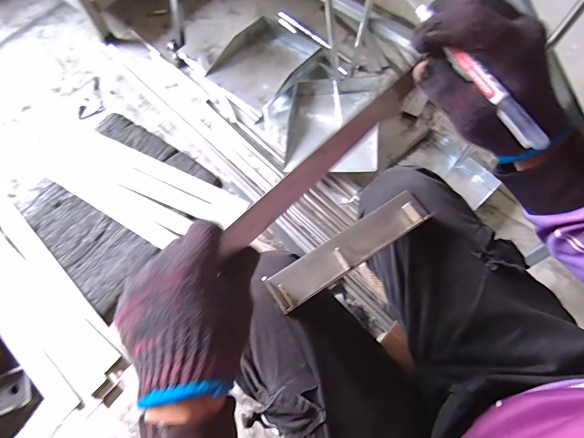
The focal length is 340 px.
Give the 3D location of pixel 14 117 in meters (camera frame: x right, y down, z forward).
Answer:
(-0.886, -0.325, 1.075)

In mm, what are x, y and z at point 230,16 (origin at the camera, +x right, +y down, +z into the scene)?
(-230, -751, 1250)

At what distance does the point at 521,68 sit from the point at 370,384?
1.029 ft

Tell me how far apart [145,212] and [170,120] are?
2.105 ft

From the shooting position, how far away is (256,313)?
363 millimetres

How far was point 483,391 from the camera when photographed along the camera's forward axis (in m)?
0.348

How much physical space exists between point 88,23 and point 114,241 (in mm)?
1133

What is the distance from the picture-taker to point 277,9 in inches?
49.46

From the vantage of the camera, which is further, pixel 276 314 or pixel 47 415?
pixel 47 415

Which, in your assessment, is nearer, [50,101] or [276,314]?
[276,314]

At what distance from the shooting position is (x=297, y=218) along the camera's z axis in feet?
2.984

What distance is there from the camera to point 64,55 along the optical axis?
116.6 centimetres

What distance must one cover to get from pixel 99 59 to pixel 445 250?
1.279 metres

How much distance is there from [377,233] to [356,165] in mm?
539

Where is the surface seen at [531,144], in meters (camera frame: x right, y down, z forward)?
(0.175, -0.054, 0.246)

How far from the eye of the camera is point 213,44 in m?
1.157

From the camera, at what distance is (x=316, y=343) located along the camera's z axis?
352 millimetres

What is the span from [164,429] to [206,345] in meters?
0.054

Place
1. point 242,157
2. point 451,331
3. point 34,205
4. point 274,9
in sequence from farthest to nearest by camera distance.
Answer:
point 274,9
point 242,157
point 34,205
point 451,331

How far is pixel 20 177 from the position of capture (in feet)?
3.185

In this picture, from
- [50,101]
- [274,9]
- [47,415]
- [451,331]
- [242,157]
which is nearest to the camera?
[451,331]

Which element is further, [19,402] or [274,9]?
[274,9]

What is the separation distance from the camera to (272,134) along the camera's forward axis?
3.188ft
